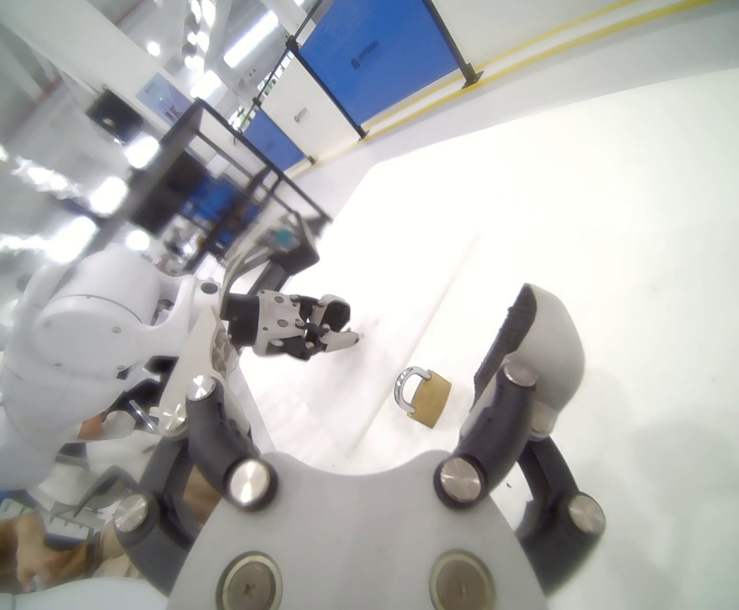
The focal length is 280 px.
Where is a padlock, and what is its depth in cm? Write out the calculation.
Pixel: (424, 395)
Opposite edges: (408, 416), (432, 371)
Span in pixels = √((432 - 408)² + (416 - 371)²) = 51 px
Actual span ≈ 4.4 cm
Depth = focal length × actual span / span in pixels = 280 × 4.4 / 51 = 24.2 cm
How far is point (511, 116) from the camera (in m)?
1.47
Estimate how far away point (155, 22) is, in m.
3.06
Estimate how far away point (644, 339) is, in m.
0.17
